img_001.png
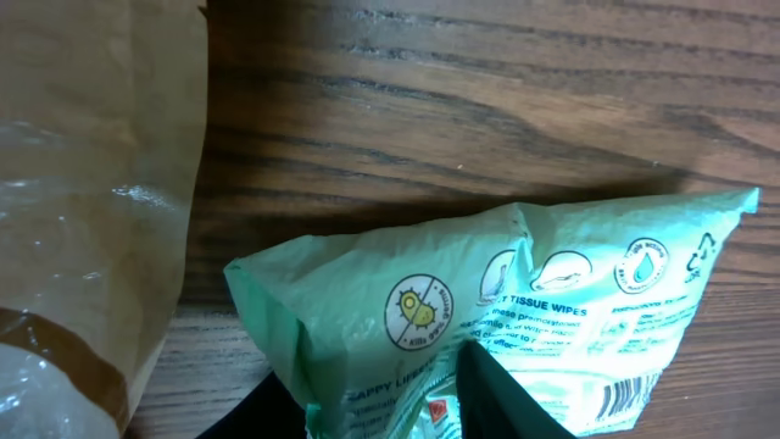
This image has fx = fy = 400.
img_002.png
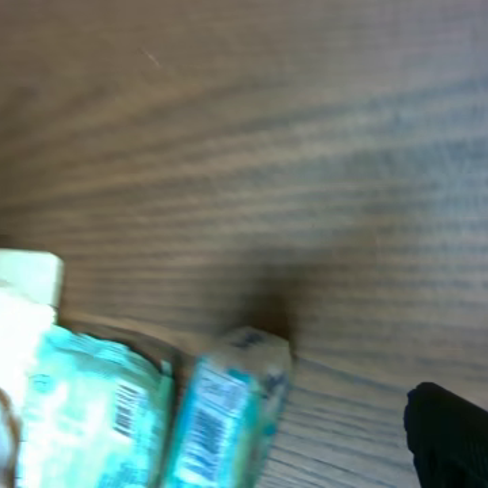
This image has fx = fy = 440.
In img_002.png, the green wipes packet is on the left.
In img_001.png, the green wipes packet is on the right.
